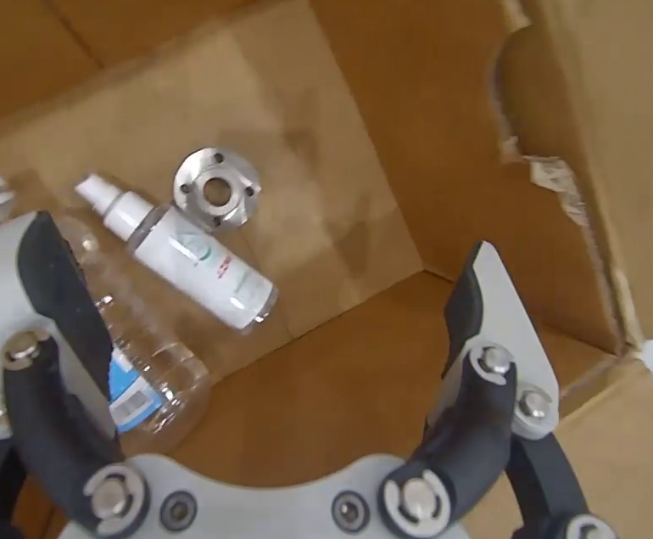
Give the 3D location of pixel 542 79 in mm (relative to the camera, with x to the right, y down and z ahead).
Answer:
(81, -71, 154)

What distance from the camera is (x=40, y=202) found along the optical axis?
0.227m

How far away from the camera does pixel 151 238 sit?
224mm

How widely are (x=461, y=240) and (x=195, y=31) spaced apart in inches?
8.29

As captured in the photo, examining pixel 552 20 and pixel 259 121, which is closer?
pixel 552 20

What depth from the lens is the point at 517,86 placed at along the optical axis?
6.45 inches

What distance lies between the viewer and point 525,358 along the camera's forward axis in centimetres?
9.3

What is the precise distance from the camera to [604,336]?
0.629 ft

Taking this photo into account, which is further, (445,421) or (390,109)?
(390,109)

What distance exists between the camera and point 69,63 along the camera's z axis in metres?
0.187

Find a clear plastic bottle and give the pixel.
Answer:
(159, 380)

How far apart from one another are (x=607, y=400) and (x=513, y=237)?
79mm

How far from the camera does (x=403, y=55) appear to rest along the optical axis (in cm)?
20.7

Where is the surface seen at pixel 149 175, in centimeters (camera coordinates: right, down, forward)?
(-11.3, -6.0, 24.3)

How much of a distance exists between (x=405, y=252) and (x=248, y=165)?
135 mm

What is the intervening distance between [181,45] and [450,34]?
161mm

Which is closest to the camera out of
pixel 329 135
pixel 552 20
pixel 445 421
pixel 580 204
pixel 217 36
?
pixel 445 421

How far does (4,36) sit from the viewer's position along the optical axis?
136 millimetres
